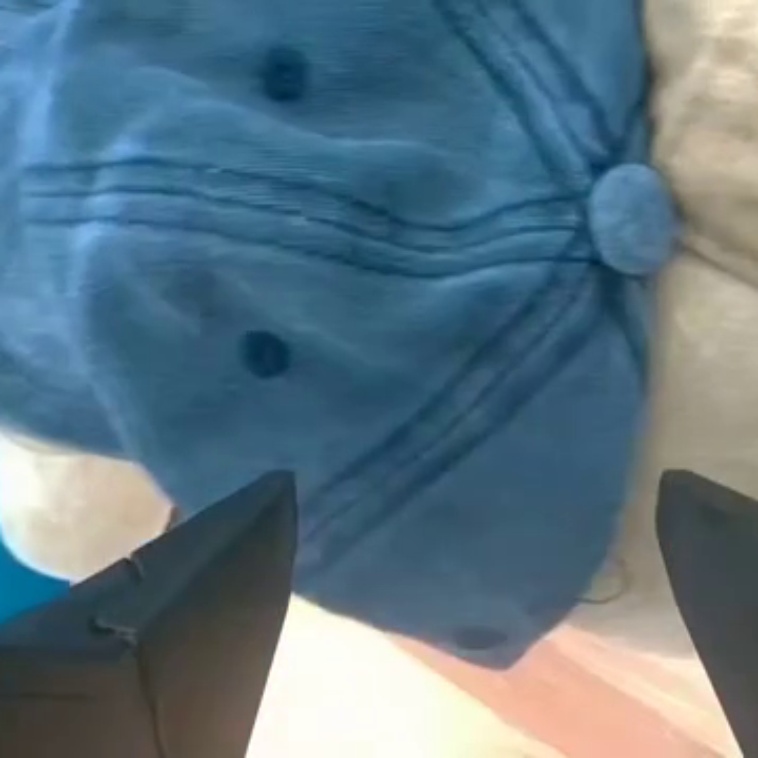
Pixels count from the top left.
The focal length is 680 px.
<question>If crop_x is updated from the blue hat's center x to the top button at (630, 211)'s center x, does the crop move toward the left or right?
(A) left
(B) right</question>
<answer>B</answer>
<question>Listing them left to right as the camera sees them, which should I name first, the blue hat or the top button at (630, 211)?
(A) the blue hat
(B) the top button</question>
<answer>A</answer>
